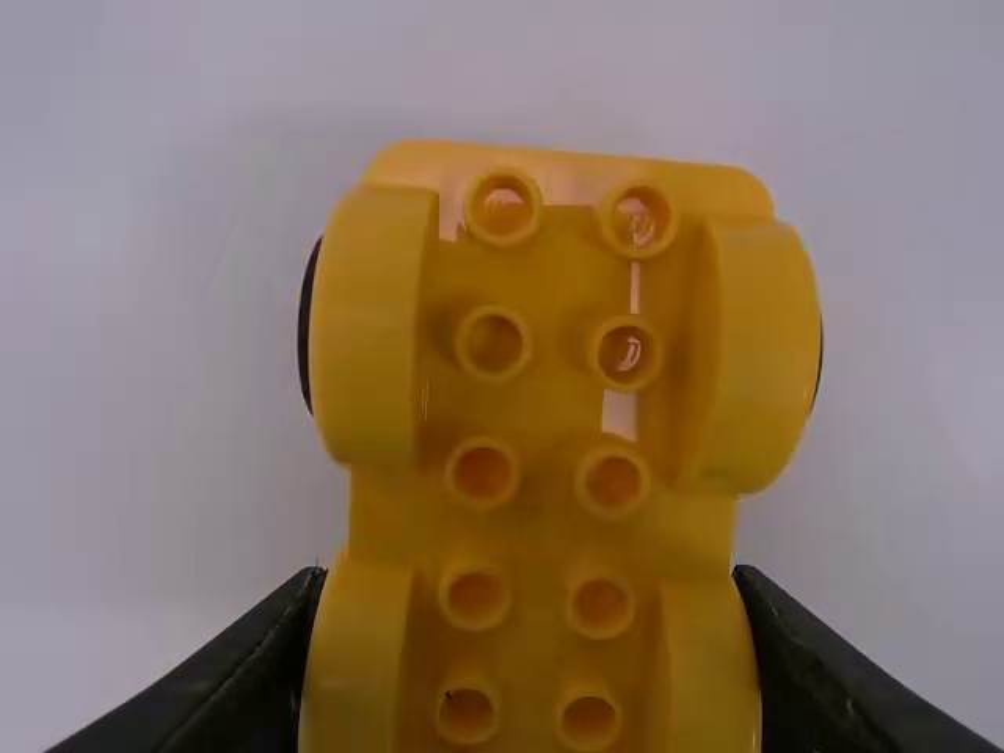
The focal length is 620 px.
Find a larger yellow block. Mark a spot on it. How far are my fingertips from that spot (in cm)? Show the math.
Where the fingertips would meet: at (518, 604), depth ≈ 9.5 cm
Larger yellow block: at (567, 345), depth ≈ 7.9 cm
Forward = object depth - fingertip depth = 7.9 - 9.5 = -1.6 cm
Right of the fingertips ≈ 0.6 cm
Down from the fingertips ≈ -3.9 cm
Straight-line distance = √(forward² + right² + down²) = √((-1.6)² + 0.6² + (-3.9)²) = 4.3 cm
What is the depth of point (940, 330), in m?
0.115
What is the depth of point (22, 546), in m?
0.135
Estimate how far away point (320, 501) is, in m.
0.129
